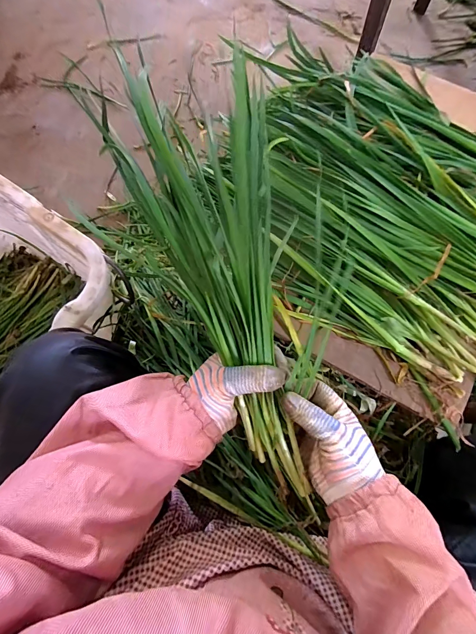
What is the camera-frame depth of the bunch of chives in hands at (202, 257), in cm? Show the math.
Edges: (99, 93), (304, 498)
Physical size parallel to the image plane: about 44.7 cm
Size in the image = sqrt((304 - 99)^2 + (498 - 93)^2) = 454 px
Focal length: about 320 px
Distance from the camera = focal length * physical size / size in the image = 320 * 44.7 / 454 = 31.5 cm
